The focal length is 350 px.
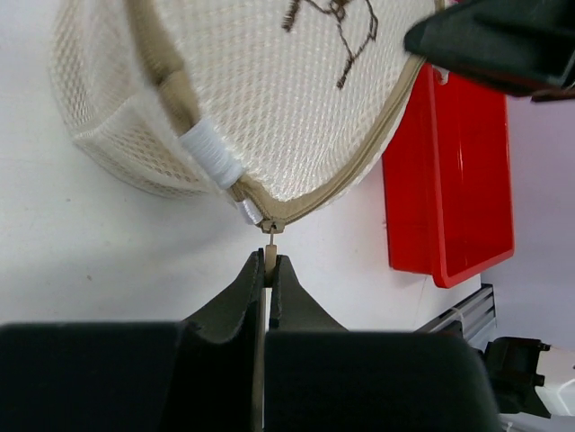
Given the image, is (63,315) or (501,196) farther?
(501,196)

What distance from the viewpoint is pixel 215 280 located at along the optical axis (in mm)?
286

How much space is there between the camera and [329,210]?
0.39 metres

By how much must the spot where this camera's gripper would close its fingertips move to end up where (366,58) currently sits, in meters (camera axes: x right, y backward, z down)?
(0.044, -0.018, -0.094)

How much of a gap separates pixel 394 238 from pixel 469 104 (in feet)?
1.08

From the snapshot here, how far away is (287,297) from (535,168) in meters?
0.73

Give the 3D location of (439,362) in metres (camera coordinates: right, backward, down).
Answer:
(0.014, -0.031, 0.013)

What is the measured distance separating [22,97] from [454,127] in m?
0.61

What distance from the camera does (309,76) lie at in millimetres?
147

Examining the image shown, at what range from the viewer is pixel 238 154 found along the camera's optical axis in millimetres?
129

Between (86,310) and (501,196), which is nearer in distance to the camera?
(86,310)

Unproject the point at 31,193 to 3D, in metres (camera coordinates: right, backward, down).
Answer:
(-0.149, -0.204, -0.014)

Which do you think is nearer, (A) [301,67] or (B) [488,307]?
(A) [301,67]

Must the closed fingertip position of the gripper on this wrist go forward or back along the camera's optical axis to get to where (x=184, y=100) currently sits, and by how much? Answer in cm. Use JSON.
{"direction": "back", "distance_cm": 3.4}

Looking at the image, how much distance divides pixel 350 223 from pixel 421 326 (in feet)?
0.76

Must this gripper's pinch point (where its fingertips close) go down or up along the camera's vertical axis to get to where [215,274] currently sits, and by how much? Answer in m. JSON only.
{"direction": "down", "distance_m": 0.028}

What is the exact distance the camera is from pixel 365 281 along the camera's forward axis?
1.399 feet

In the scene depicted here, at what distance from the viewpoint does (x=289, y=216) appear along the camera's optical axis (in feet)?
0.47

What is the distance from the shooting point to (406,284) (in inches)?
19.43

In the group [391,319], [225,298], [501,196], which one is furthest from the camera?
[501,196]

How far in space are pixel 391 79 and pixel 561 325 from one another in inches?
27.95

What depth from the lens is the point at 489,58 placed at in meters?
0.18

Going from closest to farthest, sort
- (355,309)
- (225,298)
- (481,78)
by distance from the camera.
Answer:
(225,298) < (481,78) < (355,309)

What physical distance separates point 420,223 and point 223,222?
0.24 m

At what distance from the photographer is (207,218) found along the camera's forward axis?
28.3 centimetres

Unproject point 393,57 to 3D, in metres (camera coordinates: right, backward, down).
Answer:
(0.055, -0.181, -0.083)

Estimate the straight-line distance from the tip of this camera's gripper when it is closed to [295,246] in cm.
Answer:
20.0
